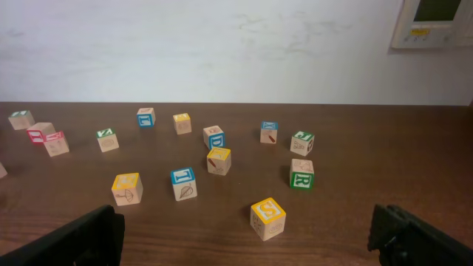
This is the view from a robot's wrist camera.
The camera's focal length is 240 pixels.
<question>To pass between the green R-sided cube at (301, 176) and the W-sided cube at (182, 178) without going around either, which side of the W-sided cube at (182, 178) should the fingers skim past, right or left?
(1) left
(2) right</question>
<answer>2</answer>
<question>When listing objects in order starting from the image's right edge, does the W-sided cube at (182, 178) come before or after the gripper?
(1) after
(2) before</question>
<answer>1</answer>
